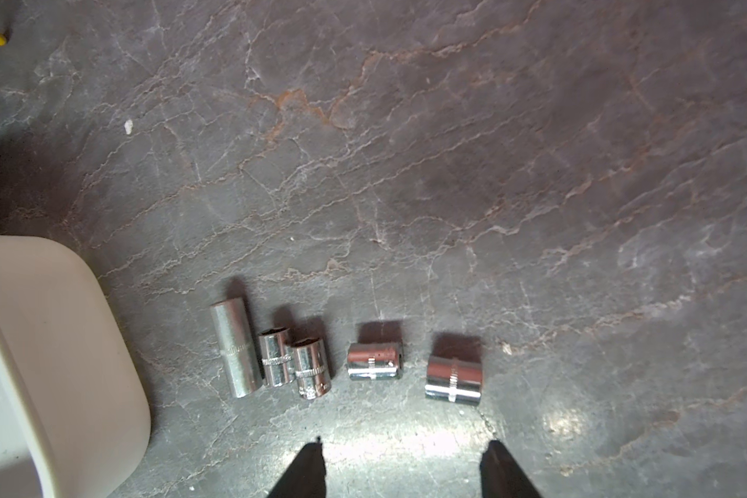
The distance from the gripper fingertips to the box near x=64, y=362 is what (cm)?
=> 18.1 cm.
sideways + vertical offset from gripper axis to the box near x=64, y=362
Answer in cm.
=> 16.4 cm left and 2.9 cm down.
